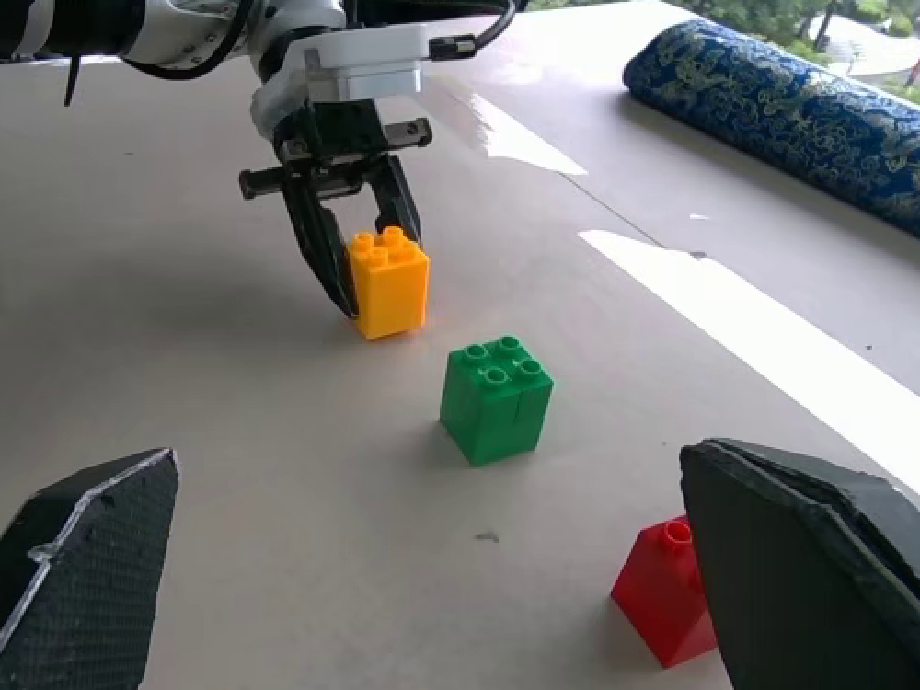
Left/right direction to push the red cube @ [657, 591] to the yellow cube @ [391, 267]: left.
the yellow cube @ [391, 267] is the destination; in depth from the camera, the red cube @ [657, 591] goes farther
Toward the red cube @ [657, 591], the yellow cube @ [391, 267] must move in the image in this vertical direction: down.
